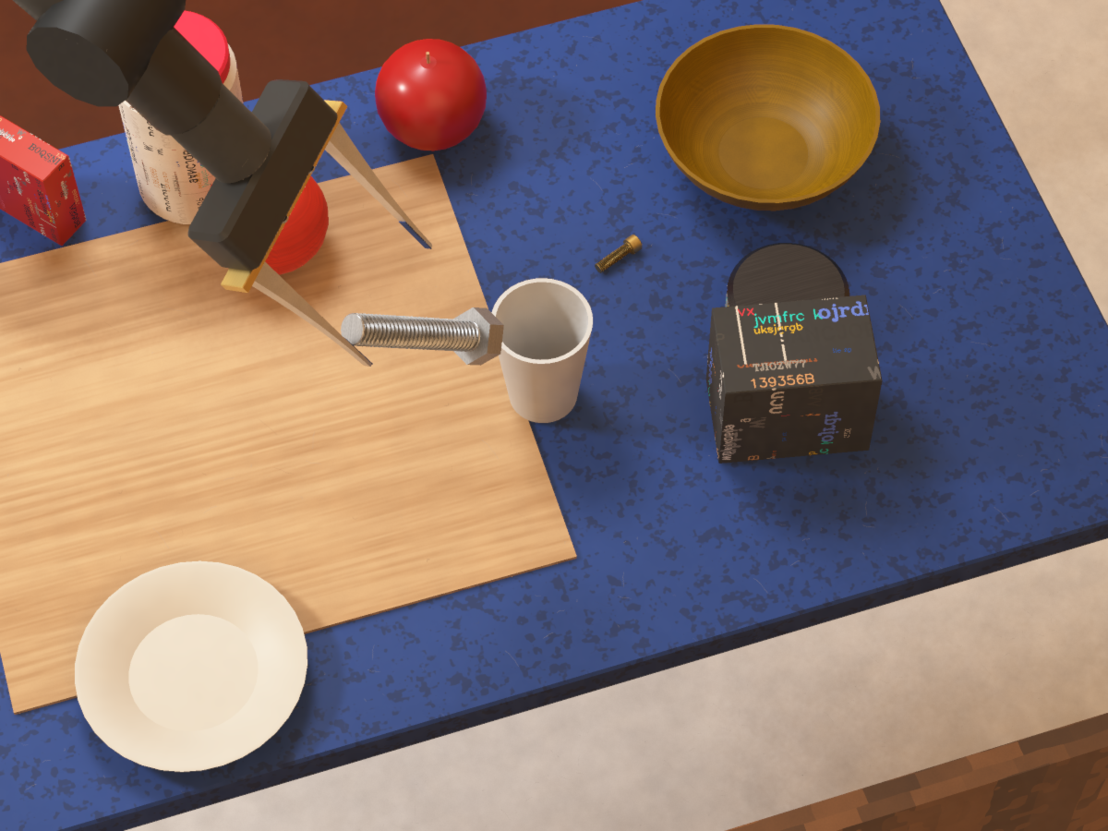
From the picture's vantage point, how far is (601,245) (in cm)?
186.7

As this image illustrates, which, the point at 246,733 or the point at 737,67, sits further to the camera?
the point at 737,67

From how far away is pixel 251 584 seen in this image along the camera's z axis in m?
1.71

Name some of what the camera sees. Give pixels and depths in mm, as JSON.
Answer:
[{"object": "box", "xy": [792, 379], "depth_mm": 1700}, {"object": "cup", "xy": [543, 334], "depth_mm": 1780}]

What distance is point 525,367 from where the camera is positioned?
1.71 meters

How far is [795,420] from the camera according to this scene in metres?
1.73

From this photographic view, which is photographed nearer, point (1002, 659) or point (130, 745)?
point (130, 745)

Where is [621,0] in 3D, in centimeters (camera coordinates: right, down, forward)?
(6.5, -39.8, 250.4)

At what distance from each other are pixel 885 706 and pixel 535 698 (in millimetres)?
1066

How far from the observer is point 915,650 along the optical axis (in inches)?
107.30

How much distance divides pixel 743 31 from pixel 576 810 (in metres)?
1.00

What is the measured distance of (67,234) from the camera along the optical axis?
1867 millimetres

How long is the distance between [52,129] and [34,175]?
2.008 ft

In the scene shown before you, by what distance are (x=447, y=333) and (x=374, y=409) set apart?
21.0 cm

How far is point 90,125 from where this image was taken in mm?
2412

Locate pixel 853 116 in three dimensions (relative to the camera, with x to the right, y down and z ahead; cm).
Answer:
(21.7, -21.6, 189.0)

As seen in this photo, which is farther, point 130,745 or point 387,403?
point 387,403

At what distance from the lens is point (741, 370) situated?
1704 mm
